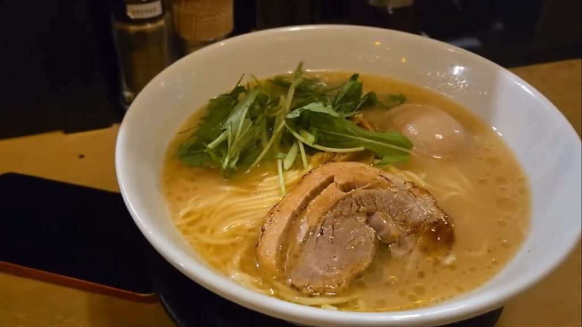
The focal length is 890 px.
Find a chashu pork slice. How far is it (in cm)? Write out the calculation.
Position in the image: (346, 226)
Endpoints: (256, 249), (436, 205)
Size in pixels = √((436 - 256)² + (249 - 205)²) = 185 px
Actual size ≈ 8.0 cm
Distance = focal length × actual size / size in pixels = 890 × 8.0 / 185 = 38.5 cm
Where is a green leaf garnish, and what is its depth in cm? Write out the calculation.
Position in the image: (289, 125)
Endpoints: (184, 131), (404, 101)
Size in pixels = √((404 - 184)² + (131 - 101)²) = 222 px
Actual size ≈ 11.0 cm
Distance = focal length × actual size / size in pixels = 890 × 11.0 / 222 = 44.1 cm
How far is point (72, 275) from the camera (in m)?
0.399
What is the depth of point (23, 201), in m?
0.443
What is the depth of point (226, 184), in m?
0.425
